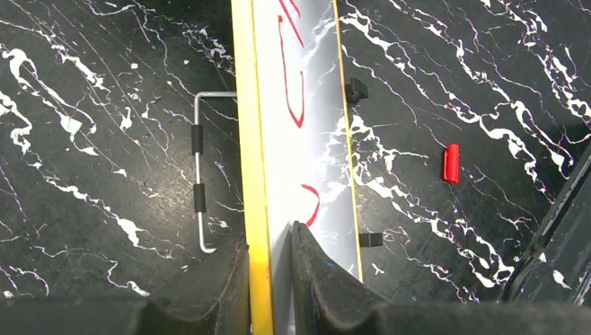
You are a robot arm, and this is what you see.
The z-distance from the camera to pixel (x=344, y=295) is 0.079 meters.
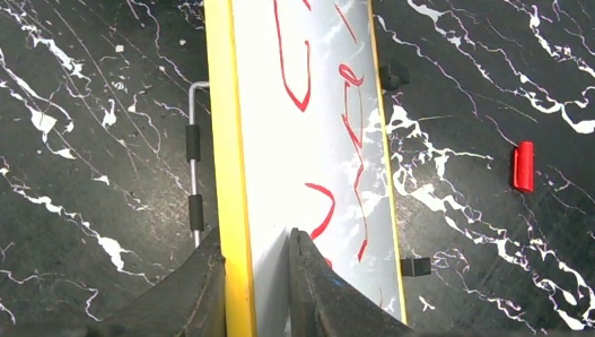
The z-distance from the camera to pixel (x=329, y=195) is 0.194 meters.
